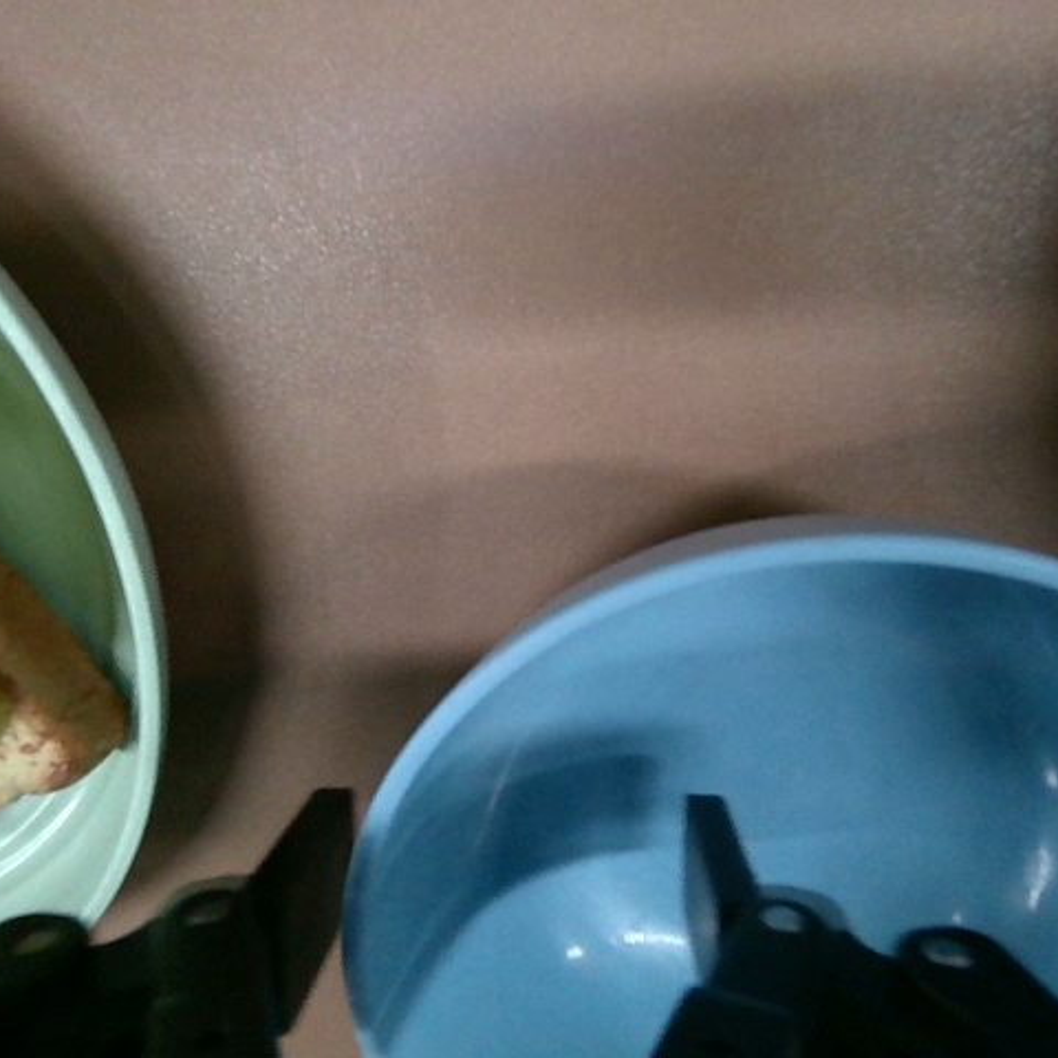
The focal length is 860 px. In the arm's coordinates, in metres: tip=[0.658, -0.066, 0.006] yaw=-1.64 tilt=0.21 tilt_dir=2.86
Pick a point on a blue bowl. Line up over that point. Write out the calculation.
Blue bowl: at (968, 732)
Spot straight below the gripper: (517, 861)
Offset right in the picture ≈ 0.081 m
Offset up in the picture ≈ 0.029 m
Picture right, in the arm's axes = (cos(yaw), sin(yaw)) = (cos(-1.64), sin(-1.64)) = (-0.069, -0.998)
Picture up, in the arm's axes = (-sin(yaw), cos(yaw)) = (0.998, -0.069)
Move = offset right × picture right + offset up × picture up = 0.081 × (-0.069, -0.998) + 0.029 × (0.998, -0.069) = (0.023, -0.083) m
Goal = tip + move = (0.658, -0.066) + (0.023, -0.083) = (0.681, -0.149) m
Length of the move = √(0.023² + (-0.083)²) = 0.086 m
Already lined up (within 0.02 m)? 0.086 ≥ 0.02, so no
